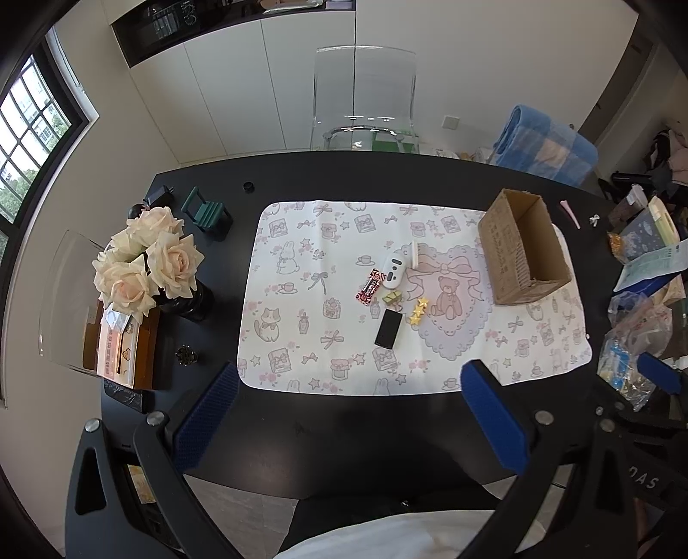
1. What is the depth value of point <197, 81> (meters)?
0.916 m
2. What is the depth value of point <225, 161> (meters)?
0.620 m
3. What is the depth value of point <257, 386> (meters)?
0.425 m
